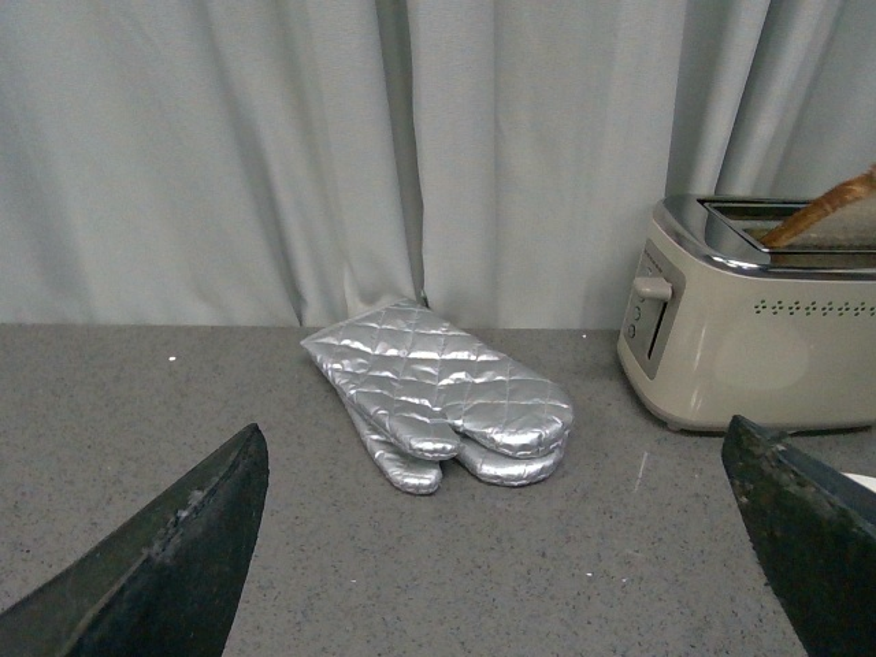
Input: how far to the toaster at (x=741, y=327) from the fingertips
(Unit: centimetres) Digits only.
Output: 41.5
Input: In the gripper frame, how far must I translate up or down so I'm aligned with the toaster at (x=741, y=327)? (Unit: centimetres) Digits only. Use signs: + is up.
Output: -14.8
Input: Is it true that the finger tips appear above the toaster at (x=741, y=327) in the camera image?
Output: no
